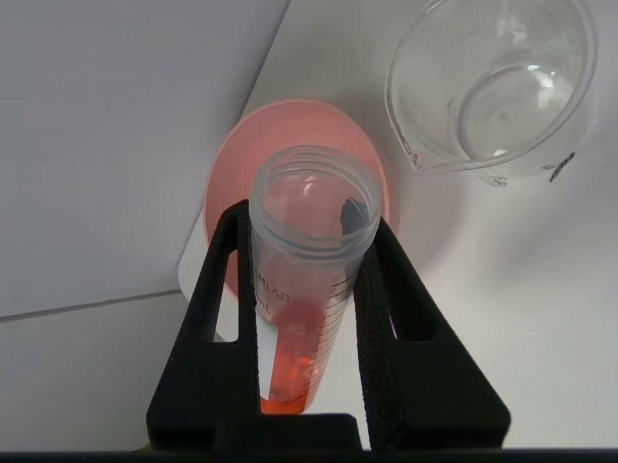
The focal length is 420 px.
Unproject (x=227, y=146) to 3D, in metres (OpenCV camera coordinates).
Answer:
(-0.060, -0.063, 0.301)

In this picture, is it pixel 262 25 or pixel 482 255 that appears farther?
pixel 262 25

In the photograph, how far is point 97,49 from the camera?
258 millimetres

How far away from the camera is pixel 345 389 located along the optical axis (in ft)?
1.134

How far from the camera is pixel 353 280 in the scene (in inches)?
4.42

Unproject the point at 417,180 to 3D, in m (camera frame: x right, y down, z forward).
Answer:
(0.077, -0.037, 0.308)

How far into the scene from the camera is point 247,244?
0.110 m

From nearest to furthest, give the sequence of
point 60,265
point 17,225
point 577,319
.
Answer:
point 577,319
point 17,225
point 60,265

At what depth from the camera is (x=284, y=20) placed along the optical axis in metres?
0.362

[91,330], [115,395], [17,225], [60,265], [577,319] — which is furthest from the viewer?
[115,395]

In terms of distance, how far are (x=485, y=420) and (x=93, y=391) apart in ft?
1.713

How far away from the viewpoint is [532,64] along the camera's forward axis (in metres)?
0.266

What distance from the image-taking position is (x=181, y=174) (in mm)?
376

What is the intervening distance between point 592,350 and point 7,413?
0.493m

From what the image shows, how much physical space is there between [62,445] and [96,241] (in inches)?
12.87

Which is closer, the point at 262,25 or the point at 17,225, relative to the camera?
the point at 17,225

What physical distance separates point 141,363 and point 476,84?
478 millimetres

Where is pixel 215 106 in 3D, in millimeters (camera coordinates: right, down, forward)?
(-83, -111, 360)

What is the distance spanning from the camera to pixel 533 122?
0.870ft

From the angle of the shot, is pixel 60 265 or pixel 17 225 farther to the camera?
pixel 60 265

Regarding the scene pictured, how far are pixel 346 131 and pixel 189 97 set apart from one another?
0.149m

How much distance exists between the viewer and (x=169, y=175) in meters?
0.364

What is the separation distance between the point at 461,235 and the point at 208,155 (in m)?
0.232
